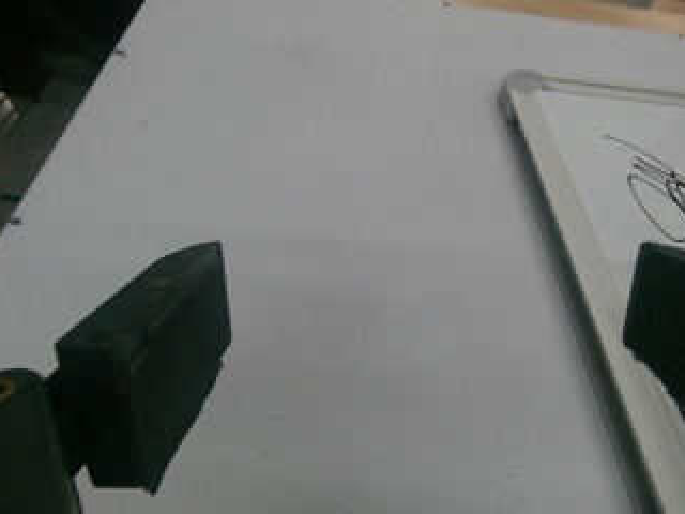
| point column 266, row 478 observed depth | 5 in. |
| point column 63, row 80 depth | 52 in. |
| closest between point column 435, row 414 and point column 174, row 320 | Point column 174, row 320. |
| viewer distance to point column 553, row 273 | 8 in. |
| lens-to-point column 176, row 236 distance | 7 in. |
